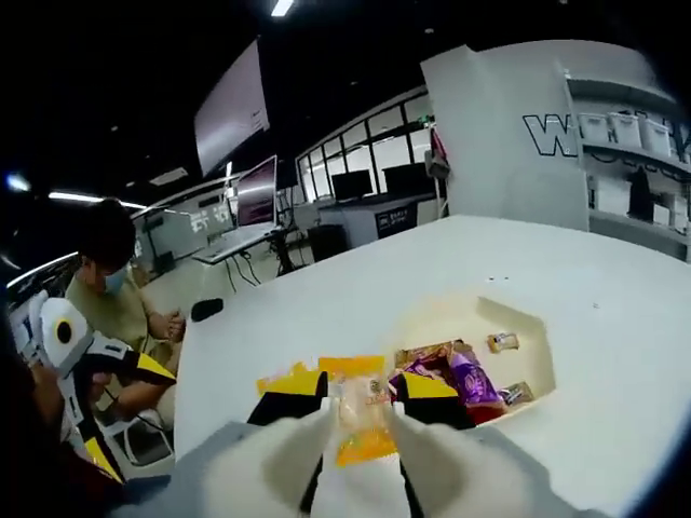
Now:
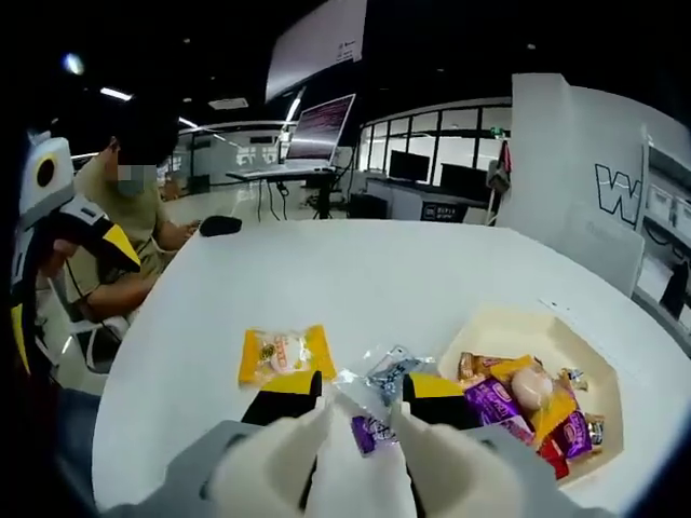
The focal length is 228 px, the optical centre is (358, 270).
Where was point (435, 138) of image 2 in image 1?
[369, 147]
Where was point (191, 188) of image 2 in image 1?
[159, 269]
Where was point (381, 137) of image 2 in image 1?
[319, 162]
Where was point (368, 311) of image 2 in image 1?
[333, 342]
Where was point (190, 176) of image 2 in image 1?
[154, 257]
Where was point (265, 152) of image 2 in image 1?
[216, 212]
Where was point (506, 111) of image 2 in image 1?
[426, 99]
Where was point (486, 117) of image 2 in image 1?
[409, 110]
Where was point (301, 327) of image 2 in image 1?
[289, 366]
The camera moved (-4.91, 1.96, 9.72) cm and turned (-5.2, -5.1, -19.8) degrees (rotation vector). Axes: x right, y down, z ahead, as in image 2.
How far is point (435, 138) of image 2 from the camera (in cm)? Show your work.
Match in image 1: (369, 147)
Lens distortion: too large to triangulate
Estimated depth ≈ 358.3 cm
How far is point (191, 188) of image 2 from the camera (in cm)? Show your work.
Match in image 1: (159, 269)
Lens distortion: too large to triangulate
Estimated depth ≈ 430.9 cm
